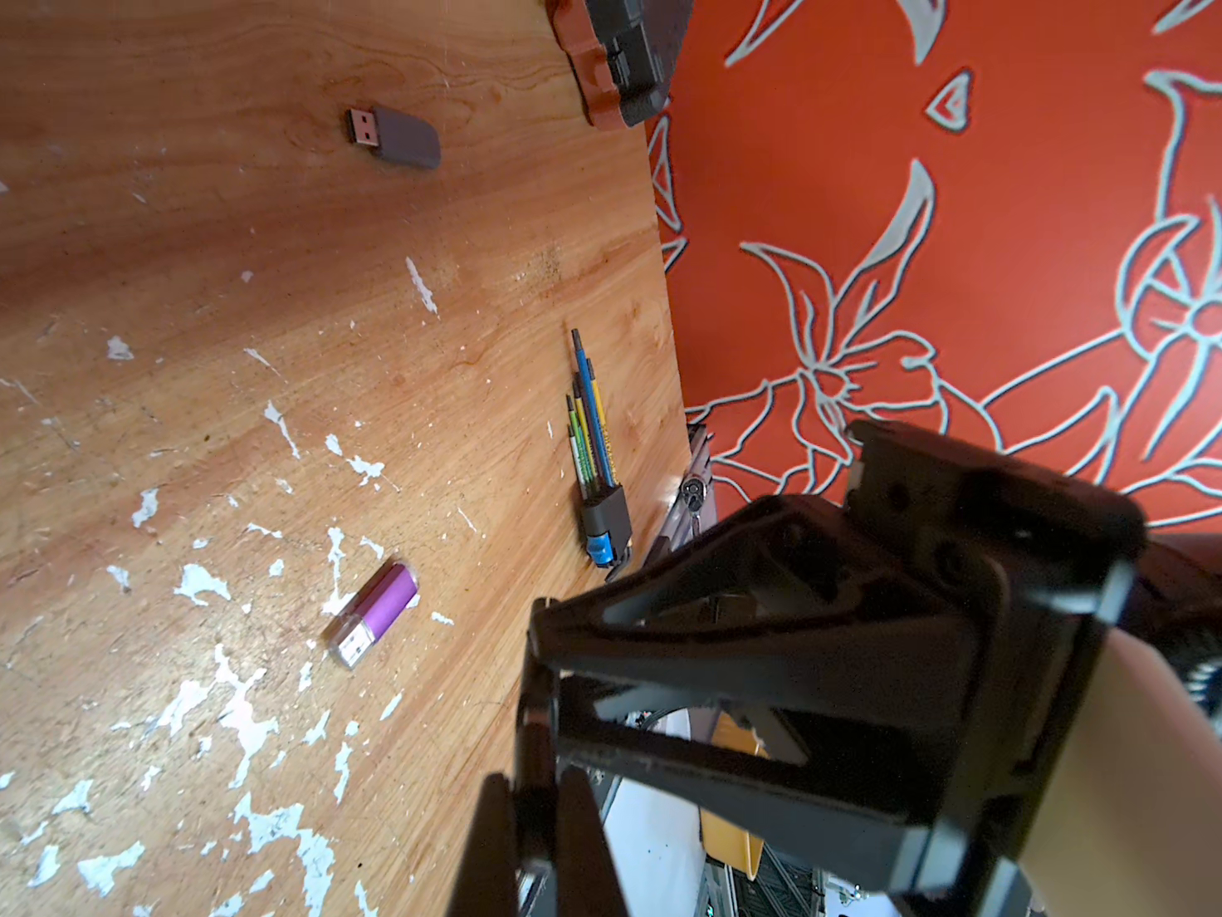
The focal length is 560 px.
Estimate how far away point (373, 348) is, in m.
0.25
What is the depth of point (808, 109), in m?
0.55
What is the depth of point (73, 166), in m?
0.16
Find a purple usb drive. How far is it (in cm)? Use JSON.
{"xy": [390, 593], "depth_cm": 25.2}
